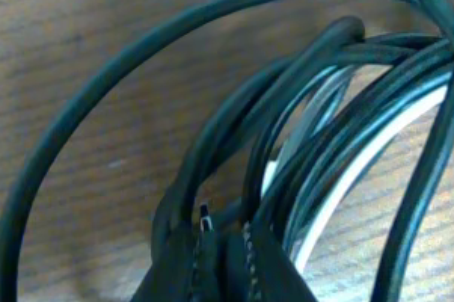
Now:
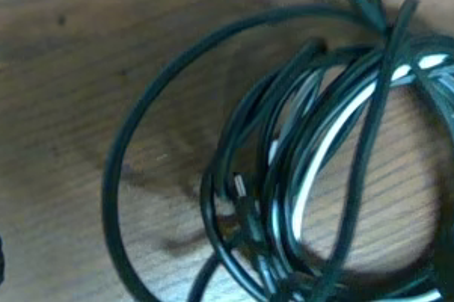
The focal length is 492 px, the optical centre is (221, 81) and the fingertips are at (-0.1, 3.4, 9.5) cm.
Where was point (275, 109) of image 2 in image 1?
[279, 114]
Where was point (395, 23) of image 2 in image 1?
out of view
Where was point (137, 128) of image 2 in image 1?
[84, 121]
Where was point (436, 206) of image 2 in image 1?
out of view
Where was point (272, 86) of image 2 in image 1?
[279, 81]
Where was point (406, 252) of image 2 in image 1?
out of view
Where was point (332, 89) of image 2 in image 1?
[368, 97]
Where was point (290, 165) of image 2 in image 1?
[294, 200]
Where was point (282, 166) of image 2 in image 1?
[282, 200]
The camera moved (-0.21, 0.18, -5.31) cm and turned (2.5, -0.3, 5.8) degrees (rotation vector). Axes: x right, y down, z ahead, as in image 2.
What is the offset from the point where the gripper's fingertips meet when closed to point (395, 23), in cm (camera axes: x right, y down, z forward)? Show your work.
In image 1: out of view, so can't triangulate
Estimated depth ≈ 19.4 cm
Right of the camera = (x − centre x) × depth ÷ focal length = (395 − 221) × 19.4 ÷ 492 = 6.9 cm
Down from the camera = (y − centre y) × depth ÷ focal length = (23 − 81) × 19.4 ÷ 492 = -2.3 cm
From the fingertips = (right, down, depth) − fingertips = (6.9, -2.3, 19.4) − (-0.1, 3.4, 9.5) = (7.0, -5.7, 9.9) cm
Between the fingers? no
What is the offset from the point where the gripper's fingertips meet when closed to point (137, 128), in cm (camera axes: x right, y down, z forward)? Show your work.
In image 1: (84, 121)
Lens distortion: small
Corrected for the turn = (84, 121) rotated by (-2.5, 0.3, -5.8) degrees = (92, 156)
Parallax in x = 92 − 137 = -45 px
Pixels from centre = 92 − 221 = -129 px
Depth = (focal length × move right − pixels from centre × move ahead) ÷ parallax = (492 × (-0.21) − (-129) × (-5.31)) ÷ (-45) = (-103.32 − 684.99) ÷ (-45) = -788.31 ÷ (-45) = 17.5 cm
Right of the camera = (x − centre x) × depth ÷ focal length = (137 − 221) × 17.5 ÷ 492 = -3.0 cm
Down from the camera = (y − centre y) × depth ÷ focal length = (128 − 81) × 17.5 ÷ 492 = 1.7 cm
From the fingertips = (right, down, depth) − fingertips = (-3.0, 1.7, 17.5) − (-0.1, 3.4, 9.5) = (-2.9, -1.7, 8.0) cm
Between the fingers? no
